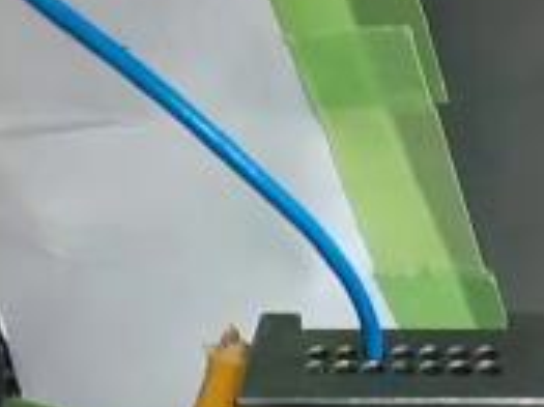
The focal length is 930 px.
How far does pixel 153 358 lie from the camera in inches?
16.90

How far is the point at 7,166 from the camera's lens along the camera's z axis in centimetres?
39.6

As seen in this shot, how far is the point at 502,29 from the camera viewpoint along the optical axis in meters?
0.23

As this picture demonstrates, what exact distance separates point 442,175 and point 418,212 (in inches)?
0.76

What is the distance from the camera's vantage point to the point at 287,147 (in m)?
0.30

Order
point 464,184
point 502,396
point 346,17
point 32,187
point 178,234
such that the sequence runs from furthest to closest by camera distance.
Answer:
point 32,187 > point 178,234 > point 464,184 > point 346,17 > point 502,396

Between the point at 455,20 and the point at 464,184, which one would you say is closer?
the point at 455,20

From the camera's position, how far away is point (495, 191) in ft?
0.89

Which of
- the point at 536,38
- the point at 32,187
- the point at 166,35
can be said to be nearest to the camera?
the point at 536,38

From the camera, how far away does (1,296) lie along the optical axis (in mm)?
482

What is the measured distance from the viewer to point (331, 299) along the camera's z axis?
33.8 centimetres

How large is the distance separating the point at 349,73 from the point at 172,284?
0.491 feet

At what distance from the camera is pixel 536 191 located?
0.26m

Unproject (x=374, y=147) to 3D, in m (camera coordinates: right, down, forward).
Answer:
(0.031, -0.017, 0.279)

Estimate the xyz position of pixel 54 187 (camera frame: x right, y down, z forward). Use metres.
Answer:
(-0.085, -0.006, 0.385)

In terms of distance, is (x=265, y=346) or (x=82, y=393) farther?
(x=82, y=393)

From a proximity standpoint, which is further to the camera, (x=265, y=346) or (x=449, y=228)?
(x=449, y=228)

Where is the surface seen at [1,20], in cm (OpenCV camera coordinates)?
(-8.9, -6.1, 33.1)

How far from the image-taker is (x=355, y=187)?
0.964ft

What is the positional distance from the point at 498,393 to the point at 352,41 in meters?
0.16

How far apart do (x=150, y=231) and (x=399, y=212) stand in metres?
0.11

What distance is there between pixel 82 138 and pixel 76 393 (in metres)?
0.19

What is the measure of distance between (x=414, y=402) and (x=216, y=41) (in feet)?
0.63
